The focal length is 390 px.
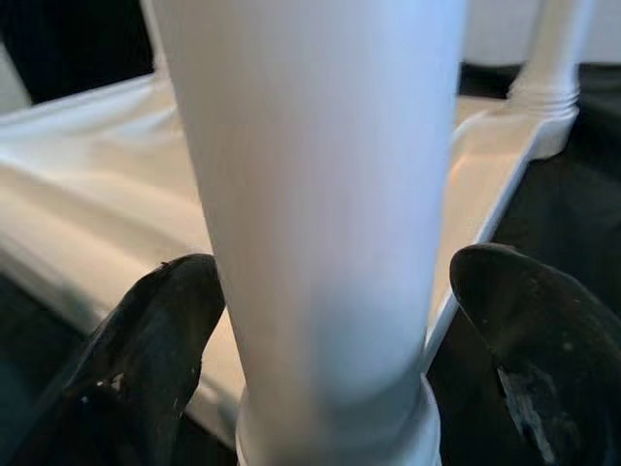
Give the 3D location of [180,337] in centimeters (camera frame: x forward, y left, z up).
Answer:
(7.5, 2.5, -2.1)

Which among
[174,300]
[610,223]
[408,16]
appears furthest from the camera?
[610,223]

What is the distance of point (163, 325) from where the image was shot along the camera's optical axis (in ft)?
0.227

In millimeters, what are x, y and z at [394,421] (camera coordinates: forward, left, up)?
(78, -17, -39)

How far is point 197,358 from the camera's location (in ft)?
0.264

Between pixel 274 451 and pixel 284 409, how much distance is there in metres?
0.014

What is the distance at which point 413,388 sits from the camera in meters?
0.082

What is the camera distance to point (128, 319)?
0.066 metres

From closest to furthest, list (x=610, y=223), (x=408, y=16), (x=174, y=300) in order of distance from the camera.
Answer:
(x=408, y=16), (x=174, y=300), (x=610, y=223)

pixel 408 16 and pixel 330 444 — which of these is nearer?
pixel 408 16

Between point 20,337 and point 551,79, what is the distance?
14.48 inches

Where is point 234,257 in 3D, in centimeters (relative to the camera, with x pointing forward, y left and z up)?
(6.1, 1.2, -0.5)

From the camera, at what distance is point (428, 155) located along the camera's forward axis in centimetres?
5.6

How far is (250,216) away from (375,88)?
0.024 m

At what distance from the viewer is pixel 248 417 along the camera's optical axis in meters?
0.085

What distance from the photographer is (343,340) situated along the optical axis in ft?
0.206

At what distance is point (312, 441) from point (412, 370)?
2.4cm

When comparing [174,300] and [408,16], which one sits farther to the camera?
[174,300]

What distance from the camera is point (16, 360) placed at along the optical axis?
17.4 centimetres

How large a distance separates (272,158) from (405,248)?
0.025 metres

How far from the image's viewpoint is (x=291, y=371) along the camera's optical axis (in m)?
0.067

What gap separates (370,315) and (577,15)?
1.064 ft
